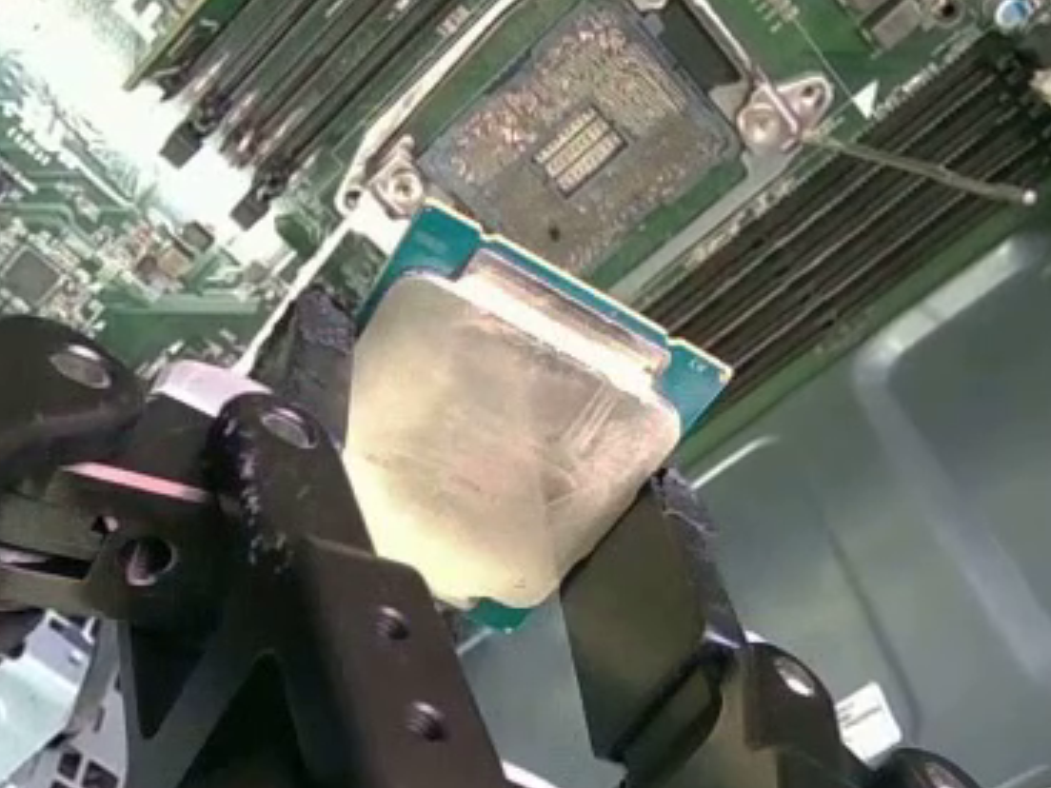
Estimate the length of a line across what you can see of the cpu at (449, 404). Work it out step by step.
Actual size ≈ 4.2 cm
Edge pixels: (351, 347), (625, 506)
Size in the image = √((625 − 351)² + (506 − 347)²) = 317 px
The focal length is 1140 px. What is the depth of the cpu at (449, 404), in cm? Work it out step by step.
Depth = focal length × actual size / size in the image = 1140 × 4.2 / 317 = 15.1 cm
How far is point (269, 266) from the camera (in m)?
0.287
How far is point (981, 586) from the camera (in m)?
0.225
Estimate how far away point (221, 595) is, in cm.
10.9
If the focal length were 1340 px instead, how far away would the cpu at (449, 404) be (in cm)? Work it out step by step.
Depth = focal length × actual size / size in the image = 1340 × 4.2 / 317 = 17.8 cm
